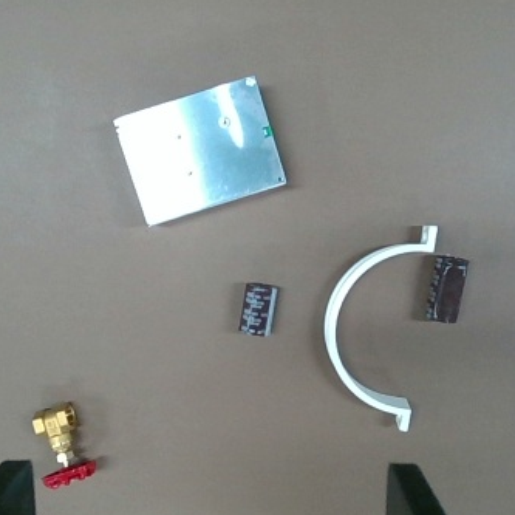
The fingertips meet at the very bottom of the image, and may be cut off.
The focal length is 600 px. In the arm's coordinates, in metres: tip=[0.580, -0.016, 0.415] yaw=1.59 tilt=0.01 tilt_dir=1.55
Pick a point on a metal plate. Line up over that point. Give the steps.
Metal plate: pixel (200, 150)
Where the gripper would land: (232, 295)
Gap right in the picture ≈ -0.024 m
Gap up in the picture ≈ 0.134 m
Picture right, in the arm's axes = (cos(yaw), sin(yaw)) = (cos(1.59), sin(1.59)) = (-0.019, 1.000)
Picture up, in the arm's axes = (-sin(yaw), cos(yaw)) = (-1.000, -0.019)
Move = gap right × picture right + gap up × picture up = -0.024 × (-0.019, 1.000) + 0.134 × (-1.000, -0.019) = (-0.134, -0.027) m
Goal = tip + move = (0.580, -0.016) + (-0.134, -0.027) = (0.446, -0.043) m
Distance to move = √((-0.134)² + (-0.027)²) = 0.137 m
Lined up to begin with (within 0.02 m)? 0.137 ≥ 0.02, so no
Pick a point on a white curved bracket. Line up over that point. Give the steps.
White curved bracket: pixel (385, 402)
Where the gripper would land: (232, 295)
Gap right in the picture ≈ 0.145 m
Gap up in the picture ≈ -0.105 m
Picture right, in the arm's axes = (cos(yaw), sin(yaw)) = (cos(1.59), sin(1.59)) = (-0.019, 1.000)
Picture up, in the arm's axes = (-sin(yaw), cos(yaw)) = (-1.000, -0.019)
Move = gap right × picture right + gap up × picture up = 0.145 × (-0.019, 1.000) + (-0.105) × (-1.000, -0.019) = (0.102, 0.147) m
Goal = tip + move = (0.580, -0.016) + (0.102, 0.147) = (0.682, 0.131) m
Distance to move = √(0.102² + 0.147²) = 0.179 m
Lined up to begin with (within 0.02 m)? 0.179 ≥ 0.02, so no
